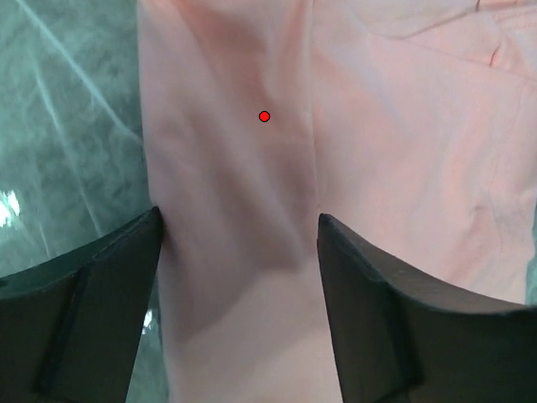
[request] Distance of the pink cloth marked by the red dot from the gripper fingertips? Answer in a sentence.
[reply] The straight-line distance between the gripper tips and the pink cloth marked by the red dot is 4.7 centimeters.
